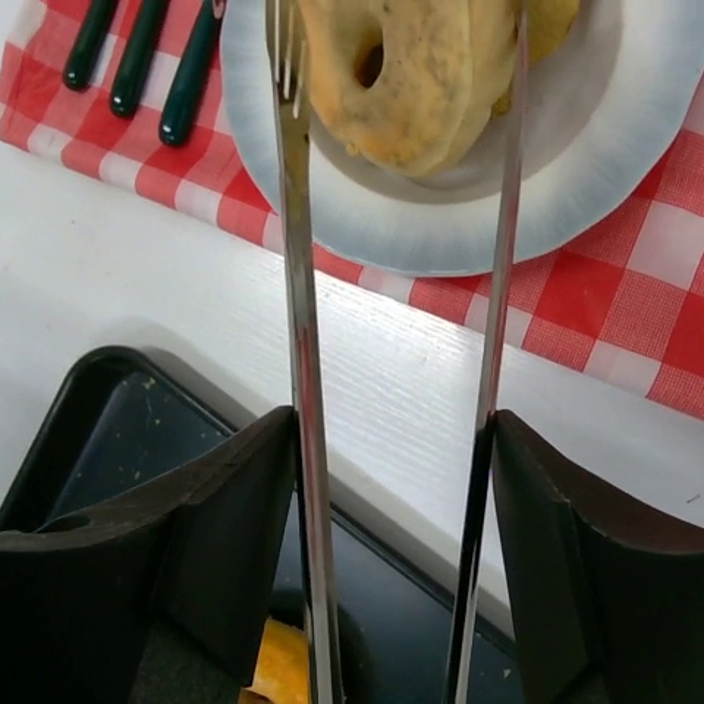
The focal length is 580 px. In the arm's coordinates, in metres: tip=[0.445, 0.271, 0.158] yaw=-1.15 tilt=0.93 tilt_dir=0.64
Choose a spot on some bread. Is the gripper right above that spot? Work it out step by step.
Bread: pixel (417, 74)
Spot straight below the gripper: (481, 395)
Gap right in the picture ≈ -0.011 m
Gap up in the picture ≈ 0.121 m
Picture right, in the arm's axes = (cos(yaw), sin(yaw)) = (cos(-1.15), sin(-1.15)) = (0.408, -0.913)
Picture up, in the arm's axes = (-sin(yaw), cos(yaw)) = (0.913, 0.408)
Move = gap right × picture right + gap up × picture up = -0.011 × (0.408, -0.913) + 0.121 × (0.913, 0.408) = (0.106, 0.059) m
Target = tip + move = (0.445, 0.271) + (0.106, 0.059) = (0.551, 0.330) m
Distance to move = √(0.106² + 0.059²) = 0.121 m
Lined up (within 0.02 m)? 0.121 ≥ 0.02, so no
